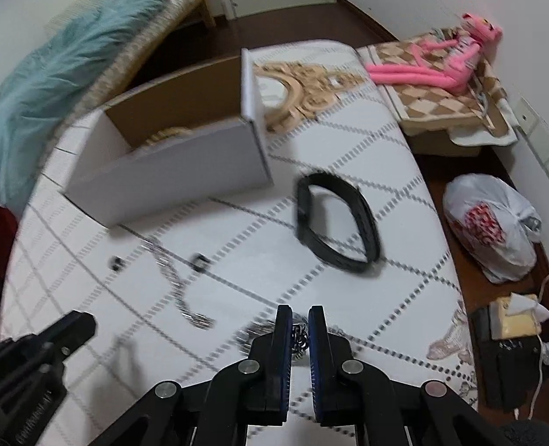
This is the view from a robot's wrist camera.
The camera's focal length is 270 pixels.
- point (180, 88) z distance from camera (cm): 25
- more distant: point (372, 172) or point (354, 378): point (372, 172)
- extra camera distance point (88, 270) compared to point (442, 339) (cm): 9
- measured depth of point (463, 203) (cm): 52
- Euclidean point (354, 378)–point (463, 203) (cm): 63
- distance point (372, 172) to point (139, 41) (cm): 102
